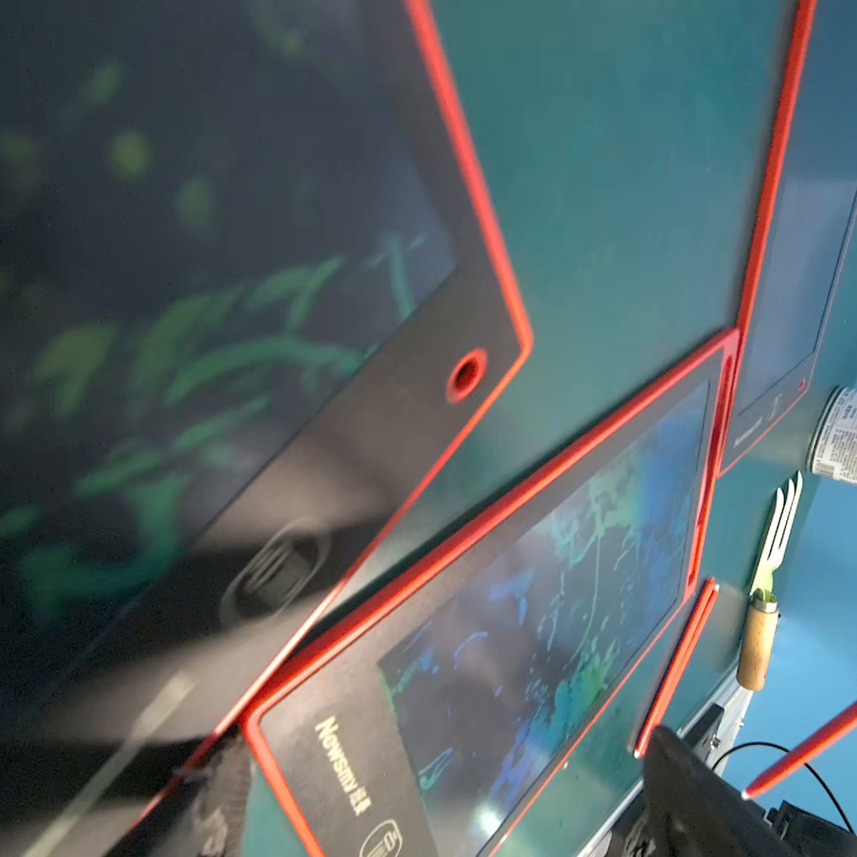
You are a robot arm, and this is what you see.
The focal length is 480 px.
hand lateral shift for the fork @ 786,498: Right by 26.7 cm
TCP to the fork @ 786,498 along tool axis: 26.2 cm
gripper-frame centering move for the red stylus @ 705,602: Right by 16.5 cm and down by 12.5 cm
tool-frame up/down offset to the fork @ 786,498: Down by 10.6 cm
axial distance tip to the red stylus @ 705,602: 17.2 cm
